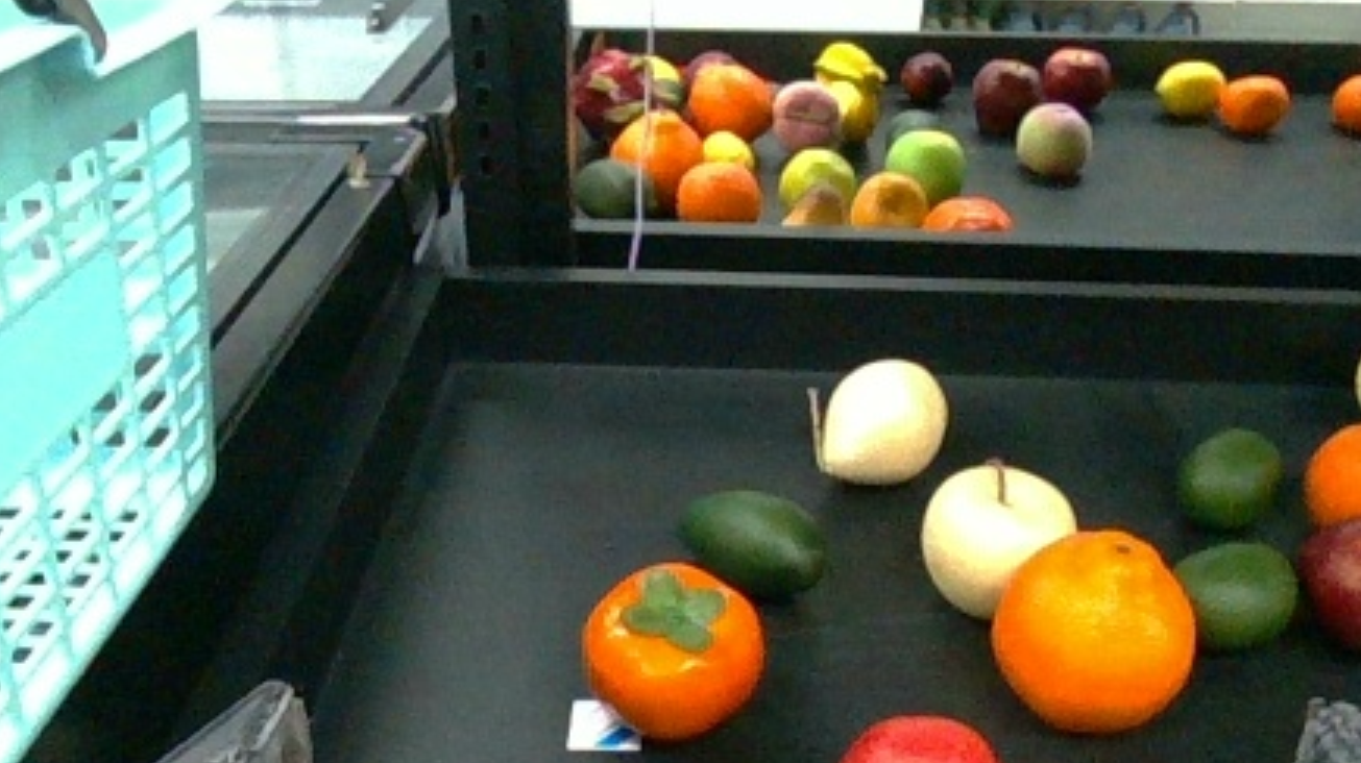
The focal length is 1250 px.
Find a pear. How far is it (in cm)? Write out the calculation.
Pixel: (883, 423)
Opposite edges: (815, 422), (946, 422)
Apparent size = 946 - 815 = 131 px
Actual size ~ 8.4 cm
Distance = focal length * actual size / apparent size = 1250 * 8.4 / 131 = 80.2 cm
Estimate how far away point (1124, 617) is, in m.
0.592
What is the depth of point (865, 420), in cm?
78.8
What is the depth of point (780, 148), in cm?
150.1
